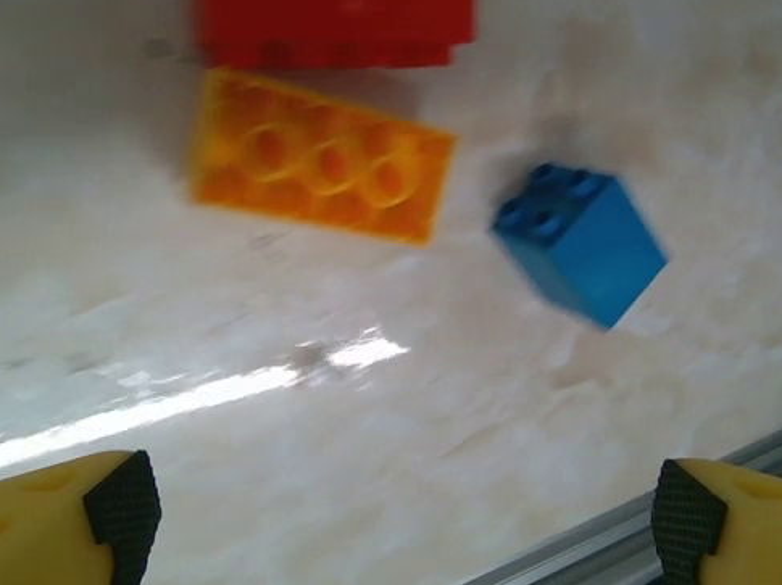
If the image were flipped so that left becomes right, which side of the small blue brick @ x=581, y=242 would the orange brick @ x=323, y=178 be on, right or left?
A: right
B: left
A: right
In the camera's image, would moving the red brick @ x=331, y=5 straight to the left head it toward the small blue brick @ x=581, y=242?
A: yes
B: no
B: no
